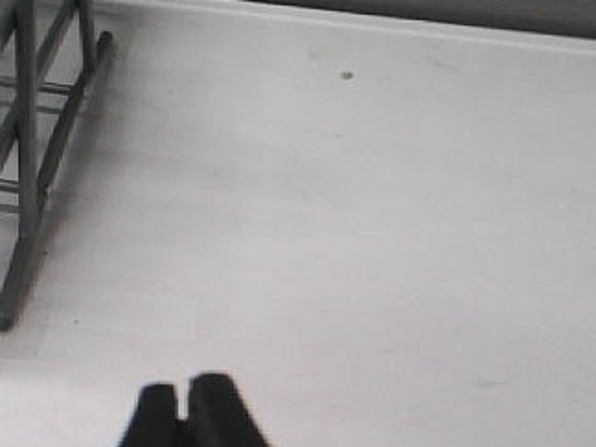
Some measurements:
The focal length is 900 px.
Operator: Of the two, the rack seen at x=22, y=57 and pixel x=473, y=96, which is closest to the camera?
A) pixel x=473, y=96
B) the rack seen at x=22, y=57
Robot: B
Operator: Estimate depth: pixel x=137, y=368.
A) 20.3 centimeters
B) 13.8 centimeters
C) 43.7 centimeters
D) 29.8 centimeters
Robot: C
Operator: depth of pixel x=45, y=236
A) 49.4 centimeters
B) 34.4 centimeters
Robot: A
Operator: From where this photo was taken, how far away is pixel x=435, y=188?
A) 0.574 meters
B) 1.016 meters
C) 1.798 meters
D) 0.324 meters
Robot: A
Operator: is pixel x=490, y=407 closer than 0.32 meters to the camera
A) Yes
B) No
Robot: B
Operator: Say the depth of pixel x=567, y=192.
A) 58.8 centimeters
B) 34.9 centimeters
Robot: A
